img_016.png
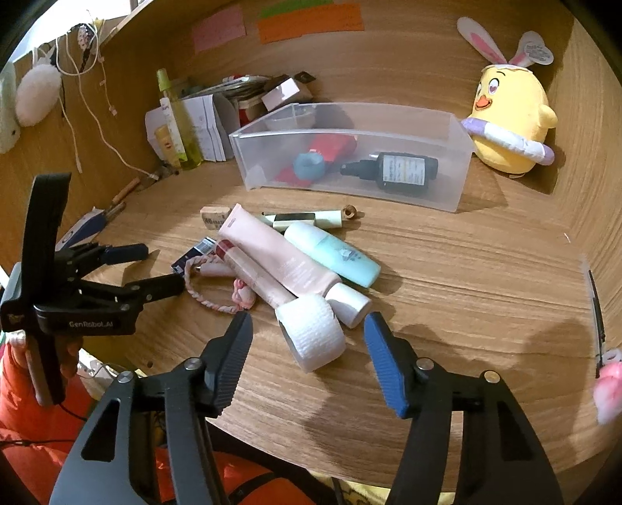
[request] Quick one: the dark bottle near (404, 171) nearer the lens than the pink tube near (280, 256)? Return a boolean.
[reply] false
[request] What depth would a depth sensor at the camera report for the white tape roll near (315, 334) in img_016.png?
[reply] approximately 110 millimetres
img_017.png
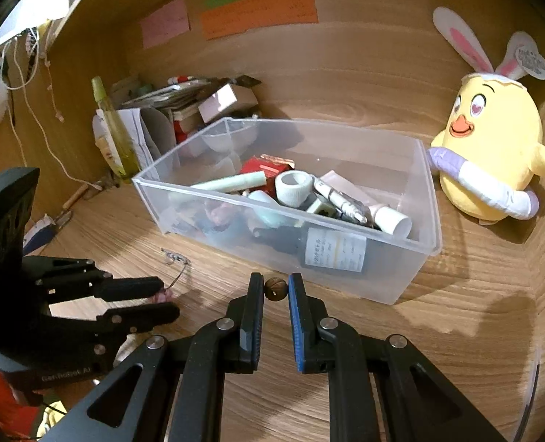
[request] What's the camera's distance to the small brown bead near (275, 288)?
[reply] approximately 118 millimetres
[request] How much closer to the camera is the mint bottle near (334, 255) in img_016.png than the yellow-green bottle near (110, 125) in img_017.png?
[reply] 133 millimetres
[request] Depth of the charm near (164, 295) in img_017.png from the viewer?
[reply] approximately 167 millimetres
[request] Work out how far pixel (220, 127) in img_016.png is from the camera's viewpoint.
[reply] approximately 350 millimetres
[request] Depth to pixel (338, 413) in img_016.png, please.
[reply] approximately 109 millimetres
